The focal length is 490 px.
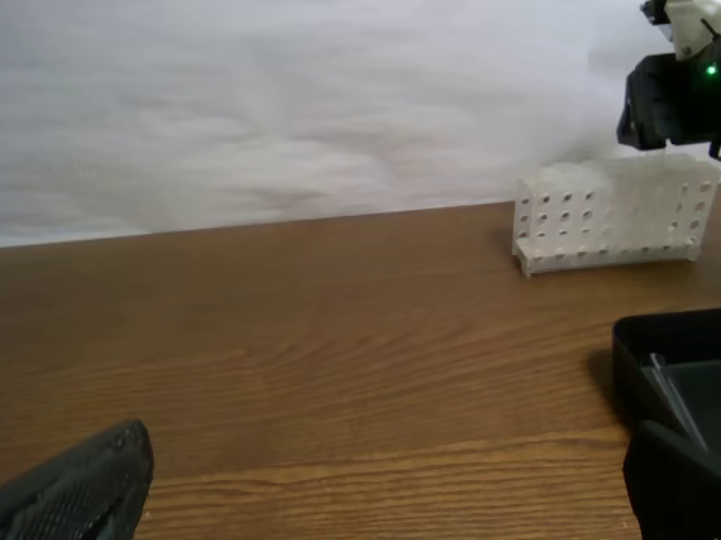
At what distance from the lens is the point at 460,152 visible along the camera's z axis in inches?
23.83

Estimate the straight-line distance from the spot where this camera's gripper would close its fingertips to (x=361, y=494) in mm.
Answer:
209

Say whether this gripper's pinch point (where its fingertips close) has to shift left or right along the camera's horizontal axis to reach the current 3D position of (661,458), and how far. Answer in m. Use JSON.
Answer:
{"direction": "right", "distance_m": 0.047}

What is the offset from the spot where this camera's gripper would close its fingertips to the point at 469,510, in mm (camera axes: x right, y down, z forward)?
(55, 97, 169)

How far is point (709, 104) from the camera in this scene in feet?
1.103

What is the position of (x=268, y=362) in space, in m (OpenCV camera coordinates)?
(-0.074, 0.074, 0.396)

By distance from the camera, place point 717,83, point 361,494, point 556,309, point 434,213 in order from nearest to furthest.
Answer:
point 361,494 < point 717,83 < point 556,309 < point 434,213

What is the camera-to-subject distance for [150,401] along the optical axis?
36.8 cm

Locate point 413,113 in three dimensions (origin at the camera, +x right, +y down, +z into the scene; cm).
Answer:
(6.5, -18.8, 58.0)

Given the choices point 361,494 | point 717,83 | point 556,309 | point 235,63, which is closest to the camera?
point 361,494

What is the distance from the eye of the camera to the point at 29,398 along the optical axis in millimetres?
385

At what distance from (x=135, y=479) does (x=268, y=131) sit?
0.536m

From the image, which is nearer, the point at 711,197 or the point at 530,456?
the point at 530,456

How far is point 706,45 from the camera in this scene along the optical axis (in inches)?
13.39

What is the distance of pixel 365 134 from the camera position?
0.591 m

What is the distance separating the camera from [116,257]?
0.592m

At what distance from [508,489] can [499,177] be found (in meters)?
0.437

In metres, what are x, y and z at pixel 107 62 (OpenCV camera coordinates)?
(-0.276, -0.228, 0.544)

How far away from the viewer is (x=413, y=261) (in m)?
0.520

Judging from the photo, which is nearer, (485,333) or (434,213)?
(485,333)

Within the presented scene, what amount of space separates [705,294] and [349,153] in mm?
407

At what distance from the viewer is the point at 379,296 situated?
1.526ft

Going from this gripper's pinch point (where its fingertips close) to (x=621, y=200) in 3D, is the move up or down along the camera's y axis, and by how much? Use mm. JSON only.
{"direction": "up", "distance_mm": 101}

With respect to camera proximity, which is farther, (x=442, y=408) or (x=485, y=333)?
(x=485, y=333)

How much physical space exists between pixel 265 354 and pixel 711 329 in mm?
338

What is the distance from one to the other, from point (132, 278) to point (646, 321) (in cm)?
49.9

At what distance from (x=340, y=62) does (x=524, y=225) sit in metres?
0.278
